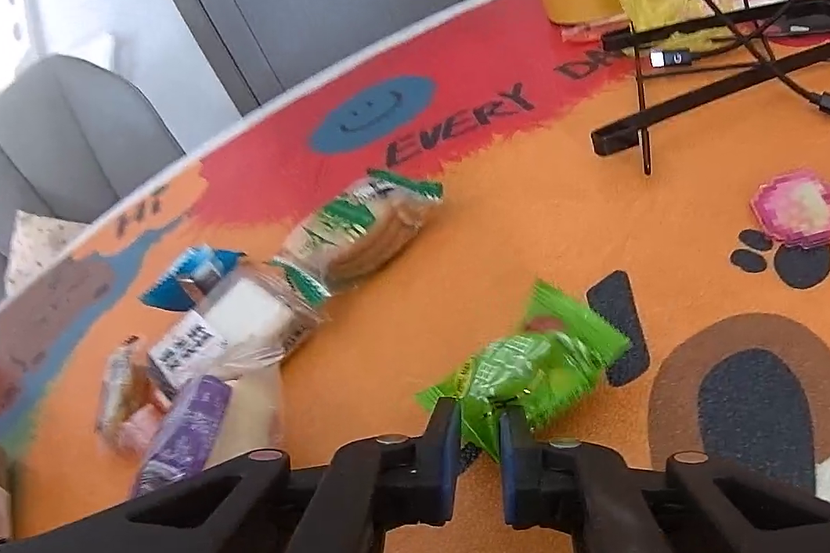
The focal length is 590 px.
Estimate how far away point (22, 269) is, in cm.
68.2
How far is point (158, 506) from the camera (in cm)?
7.1
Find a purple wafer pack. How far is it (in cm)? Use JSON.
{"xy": [186, 437], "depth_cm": 15.1}
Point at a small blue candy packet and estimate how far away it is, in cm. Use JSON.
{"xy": [199, 268], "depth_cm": 26.5}
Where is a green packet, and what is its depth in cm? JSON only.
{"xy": [551, 364], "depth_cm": 15.1}
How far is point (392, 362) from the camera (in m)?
0.223
